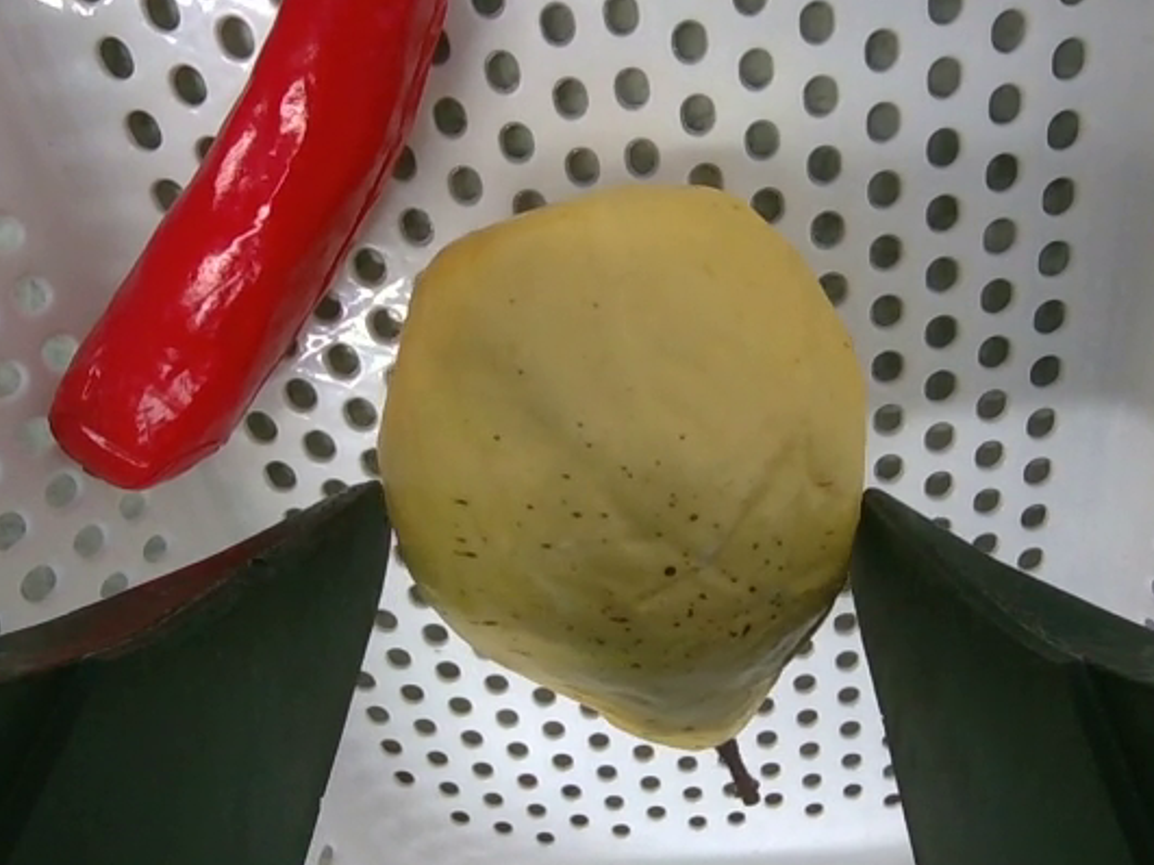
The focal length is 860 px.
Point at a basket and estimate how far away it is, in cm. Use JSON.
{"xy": [1024, 114], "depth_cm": 14.9}
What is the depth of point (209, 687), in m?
0.09
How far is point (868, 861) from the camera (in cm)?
23.6
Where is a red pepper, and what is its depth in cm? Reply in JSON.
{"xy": [231, 274], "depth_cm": 13.0}
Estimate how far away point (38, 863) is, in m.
0.07
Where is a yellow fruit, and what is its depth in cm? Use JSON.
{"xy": [622, 429], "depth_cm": 11.1}
